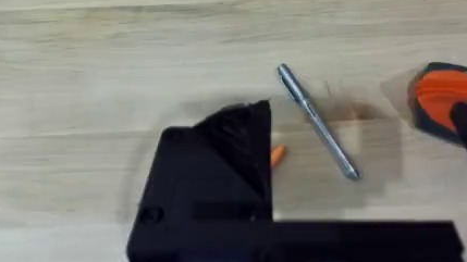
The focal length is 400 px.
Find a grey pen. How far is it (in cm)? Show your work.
Position in the image: (298, 95)
Opposite edges: (279, 66), (355, 178)
Span in the image = √((355 − 279)² + (178 − 66)²) = 135 px
True span ≈ 14.2 cm
Distance from the camera = focal length × true span ÷ span in the image = 400 × 14.2 ÷ 135 = 42.1 cm
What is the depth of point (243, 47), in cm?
43.5
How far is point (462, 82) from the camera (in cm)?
37.0
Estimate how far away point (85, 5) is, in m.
0.436
